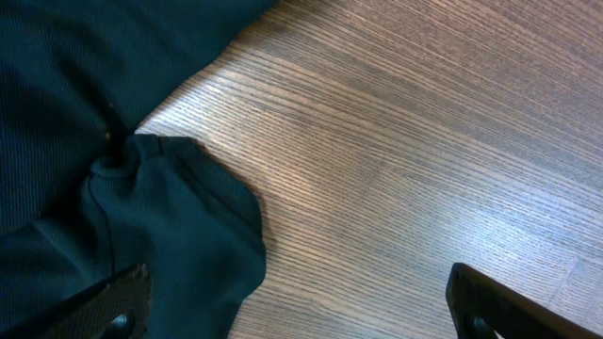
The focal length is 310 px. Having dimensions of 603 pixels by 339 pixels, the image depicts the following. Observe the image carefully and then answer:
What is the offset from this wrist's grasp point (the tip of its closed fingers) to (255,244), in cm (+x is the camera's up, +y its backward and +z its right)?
(-0.2, -5.5, -2.2)

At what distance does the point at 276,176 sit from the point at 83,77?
100 mm

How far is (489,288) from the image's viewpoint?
0.076 m

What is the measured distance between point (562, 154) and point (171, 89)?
0.778 feet

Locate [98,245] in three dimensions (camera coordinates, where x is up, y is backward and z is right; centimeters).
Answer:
(-3.4, -13.8, -9.3)

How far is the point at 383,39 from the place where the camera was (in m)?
0.164

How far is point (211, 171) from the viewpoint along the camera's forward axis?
15.2cm

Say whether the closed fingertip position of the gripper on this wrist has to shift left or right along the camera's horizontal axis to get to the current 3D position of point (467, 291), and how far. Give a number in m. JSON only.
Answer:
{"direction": "right", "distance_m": 0.047}

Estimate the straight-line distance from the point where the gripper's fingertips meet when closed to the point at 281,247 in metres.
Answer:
0.084

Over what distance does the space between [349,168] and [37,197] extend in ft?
0.476

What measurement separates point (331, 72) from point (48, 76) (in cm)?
12.8

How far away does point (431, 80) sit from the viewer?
6.78 inches

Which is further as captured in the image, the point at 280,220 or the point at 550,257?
the point at 550,257

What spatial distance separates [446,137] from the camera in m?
0.180

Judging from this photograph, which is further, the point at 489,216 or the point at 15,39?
the point at 489,216

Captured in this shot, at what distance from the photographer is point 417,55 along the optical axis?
16.9 centimetres

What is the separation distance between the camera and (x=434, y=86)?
0.568ft

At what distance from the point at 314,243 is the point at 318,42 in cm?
11.2

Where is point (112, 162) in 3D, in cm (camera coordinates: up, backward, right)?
(0.4, -13.8, -8.7)

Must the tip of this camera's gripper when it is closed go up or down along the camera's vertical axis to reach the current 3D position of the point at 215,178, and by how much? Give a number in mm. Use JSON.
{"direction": "up", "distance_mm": 30}

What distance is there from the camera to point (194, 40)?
0.136 metres

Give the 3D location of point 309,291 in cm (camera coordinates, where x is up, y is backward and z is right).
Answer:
(-7.4, -18.6, 0.4)

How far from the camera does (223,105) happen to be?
6.26 inches

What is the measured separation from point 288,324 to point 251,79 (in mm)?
147

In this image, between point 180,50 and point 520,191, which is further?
point 520,191
